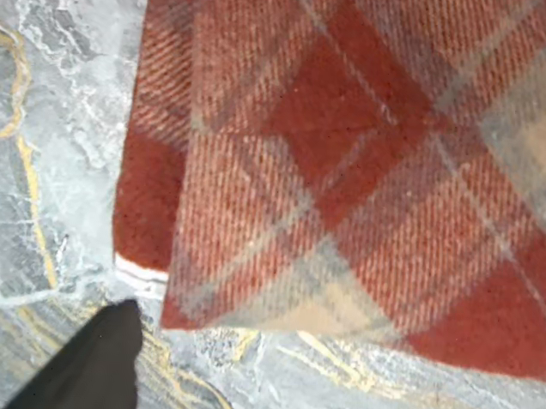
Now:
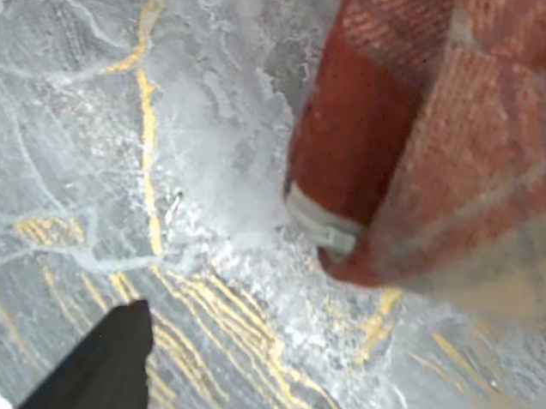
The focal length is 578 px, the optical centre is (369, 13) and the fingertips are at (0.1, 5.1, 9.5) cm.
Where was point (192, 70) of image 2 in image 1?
[63, 131]
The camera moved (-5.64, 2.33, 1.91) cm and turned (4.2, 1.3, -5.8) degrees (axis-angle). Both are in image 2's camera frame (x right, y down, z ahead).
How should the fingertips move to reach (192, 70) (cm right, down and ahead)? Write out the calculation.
In image 1: (63, 131)
Lens distortion: small
With the camera's turn undone = (63, 131) rotated by (-4.2, -1.3, 5.8) degrees = (28, 144)
Shift in x = 28 − 192 = -164 px
Pixels from centre = 28 − 369 = -341 px
Depth = (focal length × move right − pixels from centre × move ahead) / shift = (578 × (-5.64) − (-341) × 1.91) / (-164) = (-3259.92 − (-651.31)) / (-164) = -2608.61 / (-164) = 15.9 cm
Right of the camera = (x − centre x) × depth / focal length = (192 − 369) × 15.9 / 578 = -4.9 cm
Down from the camera = (y − centre y) × depth / focal length = (70 − 13) × 15.9 / 578 = 1.6 cm
Offset = (right, down, depth) − fingertips = (-4.9, 1.6, 15.9) − (0.1, 5.1, 9.5) = (-5.0, -3.5, 6.4) cm
Between the fingers? no
